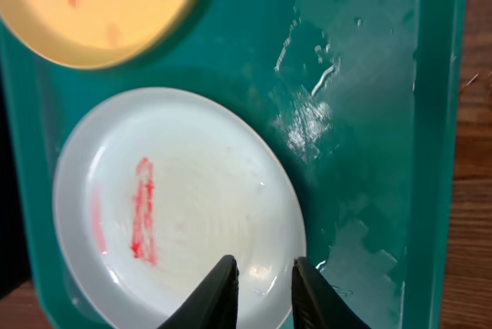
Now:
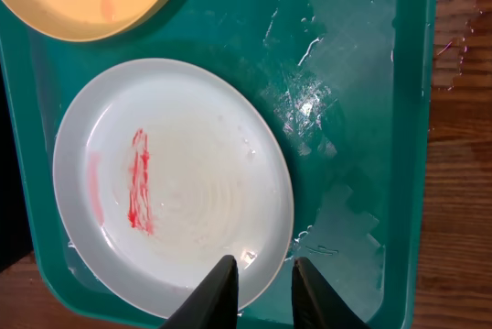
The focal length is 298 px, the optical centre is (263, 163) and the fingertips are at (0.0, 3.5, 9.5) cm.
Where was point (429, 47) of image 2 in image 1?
[455, 79]
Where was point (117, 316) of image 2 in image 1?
out of view
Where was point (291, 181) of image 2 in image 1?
[303, 216]
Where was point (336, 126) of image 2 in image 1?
[352, 159]
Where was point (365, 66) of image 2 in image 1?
[384, 99]
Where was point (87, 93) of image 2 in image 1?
[90, 122]
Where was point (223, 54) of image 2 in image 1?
[232, 83]
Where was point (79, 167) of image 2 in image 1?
[81, 194]
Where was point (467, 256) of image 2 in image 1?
out of view
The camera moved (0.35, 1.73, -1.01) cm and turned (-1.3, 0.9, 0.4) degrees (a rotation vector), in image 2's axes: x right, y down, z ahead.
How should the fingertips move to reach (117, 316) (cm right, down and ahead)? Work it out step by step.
In image 1: out of view, so can't triangulate
Depth by eye ≈ 23.6 cm
Right of the camera ≈ -11.7 cm
Down from the camera ≈ 12.2 cm
From the fingertips = (right, down, depth) - fingertips = (-11.7, 12.2, 23.6) - (0.0, 3.5, 9.5) = (-11.7, 8.7, 14.1) cm
Is that point where the fingertips would close? no
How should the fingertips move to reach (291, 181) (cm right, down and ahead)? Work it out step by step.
In image 1: (303, 216)
Lens distortion: small
Corrected for the turn = (303, 216) rotated by (1.3, -0.9, -0.4) degrees = (298, 209)
Shift in y = 209 - 181 = 28 px
Pixels from centre = 209 - 163 = 46 px
Depth = (focal length × move down - pixels from centre × move ahead) / shift = (298 × 1.73 - 46 × (-1.01)) / 28 = (515.54 - (-46.46)) / 28 = 562 / 28 = 20.1 cm
Right of the camera = (x - centre x) × depth / focal length = (291 - 263) × 20.1 / 298 = 1.9 cm
Down from the camera = (y - centre y) × depth / focal length = (181 - 163) × 20.1 / 298 = 1.2 cm
From the fingertips = (right, down, depth) - fingertips = (1.9, 1.2, 20.1) - (0.0, 3.5, 9.5) = (1.9, -2.3, 10.6) cm
Is that point where the fingertips would close? no
